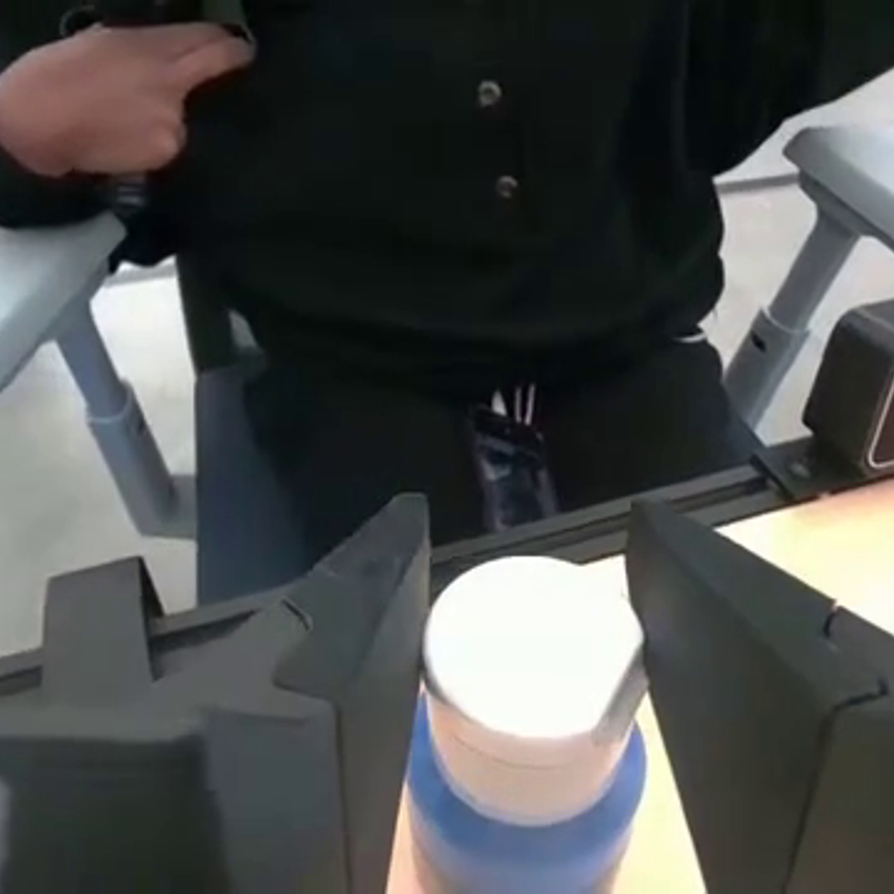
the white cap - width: 2.5 centimeters.
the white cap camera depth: 9.6 centimeters.
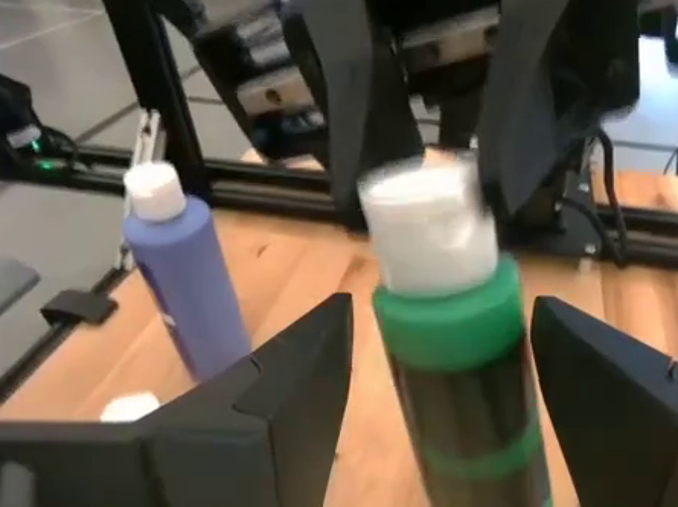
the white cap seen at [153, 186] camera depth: 26.9 centimeters.
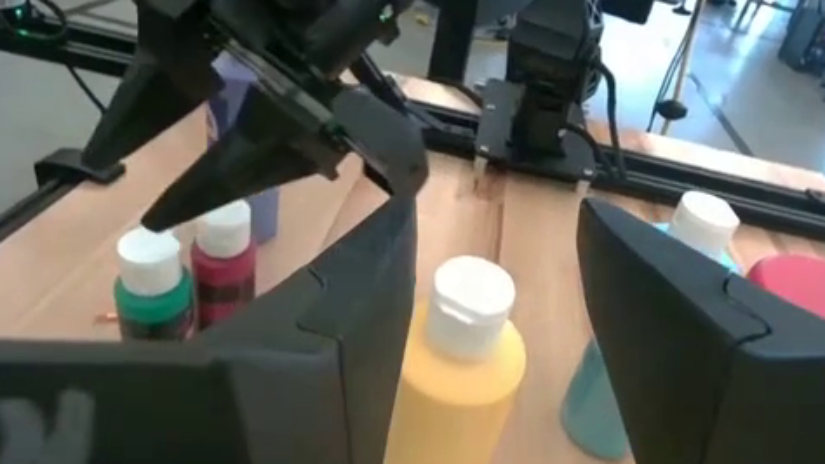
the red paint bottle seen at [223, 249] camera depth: 28.9 centimeters.
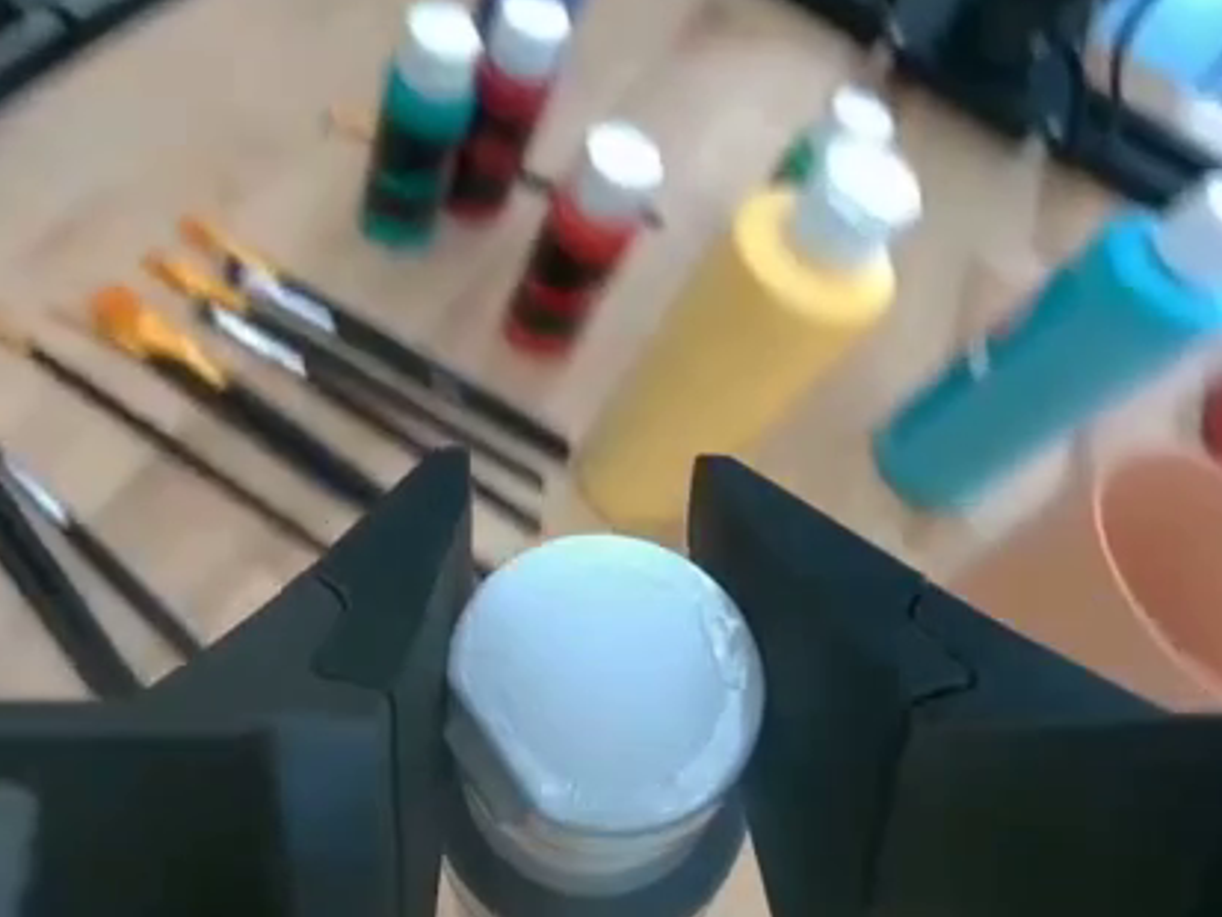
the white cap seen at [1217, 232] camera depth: 28.9 centimeters.
